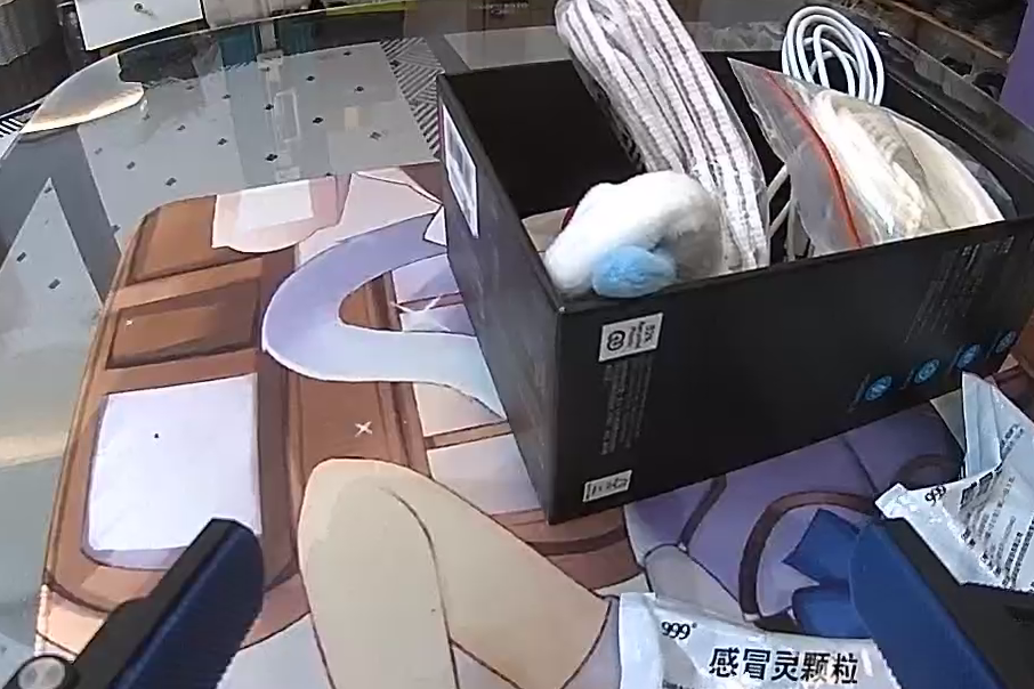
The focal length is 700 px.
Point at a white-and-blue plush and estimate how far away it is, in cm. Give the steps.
Location: (633, 236)
Edges: (543, 258), (722, 216)
Apparent size = √((722 − 543)² + (258 − 216)²) = 184 px
True size ≈ 3.8 cm
Depth = focal length × true size ÷ apparent size = 700 × 3.8 ÷ 184 = 14.5 cm
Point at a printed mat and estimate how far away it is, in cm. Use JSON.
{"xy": [382, 590], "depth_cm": 16.0}
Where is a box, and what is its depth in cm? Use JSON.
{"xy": [793, 362], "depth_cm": 16.4}
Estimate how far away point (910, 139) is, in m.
0.204
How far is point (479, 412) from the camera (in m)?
0.205
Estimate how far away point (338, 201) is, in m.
0.285
